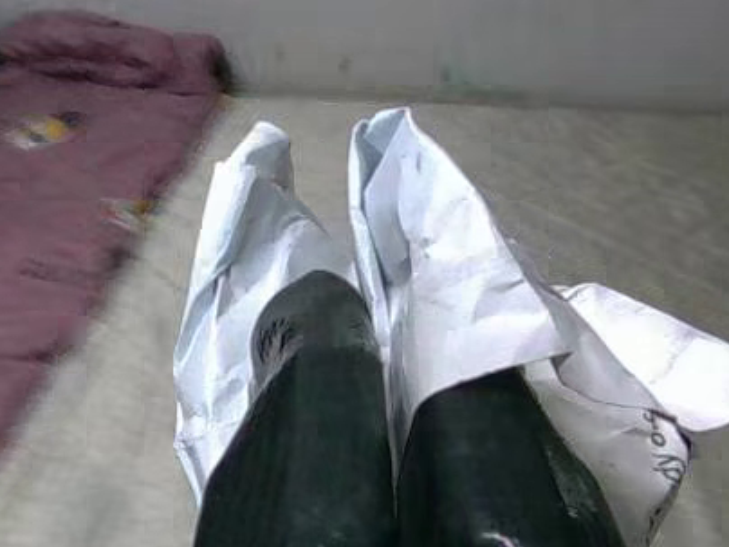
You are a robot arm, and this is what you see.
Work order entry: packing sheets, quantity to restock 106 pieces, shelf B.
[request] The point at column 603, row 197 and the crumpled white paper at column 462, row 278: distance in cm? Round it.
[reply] 103 centimetres
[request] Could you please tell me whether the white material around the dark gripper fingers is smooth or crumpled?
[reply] Crumpled
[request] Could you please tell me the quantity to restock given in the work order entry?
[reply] 106 pieces
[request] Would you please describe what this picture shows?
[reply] Two dark, elongated shapes extend forward into crumpled white sheets above a pale grey-beige surface, with a dark pink cloth on the left and a light wall behind.
